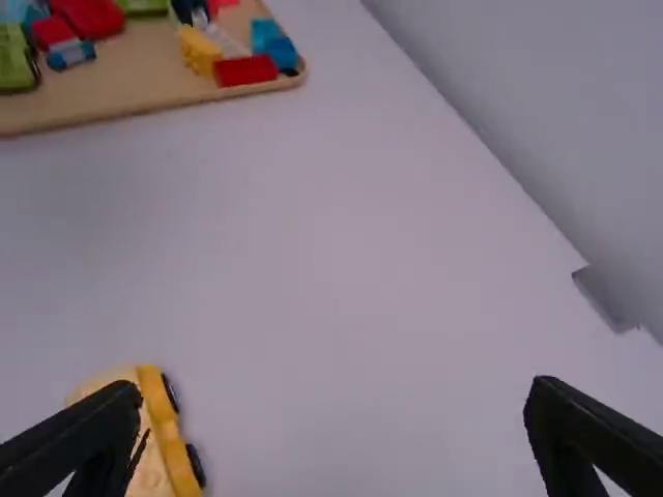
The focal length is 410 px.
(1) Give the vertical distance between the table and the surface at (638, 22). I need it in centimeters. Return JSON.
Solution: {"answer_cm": 16.1}
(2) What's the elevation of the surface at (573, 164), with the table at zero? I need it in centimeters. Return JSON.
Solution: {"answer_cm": 4.2}
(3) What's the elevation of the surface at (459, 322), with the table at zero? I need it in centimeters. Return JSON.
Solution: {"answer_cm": 0.0}
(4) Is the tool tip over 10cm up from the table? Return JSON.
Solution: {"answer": true}
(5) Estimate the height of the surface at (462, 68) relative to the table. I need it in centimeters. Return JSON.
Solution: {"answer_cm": 2.8}
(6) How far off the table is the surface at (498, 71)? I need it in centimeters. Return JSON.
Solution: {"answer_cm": 5.7}
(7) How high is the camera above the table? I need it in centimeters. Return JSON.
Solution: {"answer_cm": 29.3}
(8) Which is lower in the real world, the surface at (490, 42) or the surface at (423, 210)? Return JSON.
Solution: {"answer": "surface at (423, 210)"}
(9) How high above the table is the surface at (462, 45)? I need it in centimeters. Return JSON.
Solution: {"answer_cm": 4.9}
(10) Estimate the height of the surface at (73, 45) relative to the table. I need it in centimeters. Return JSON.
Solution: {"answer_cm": 2.0}
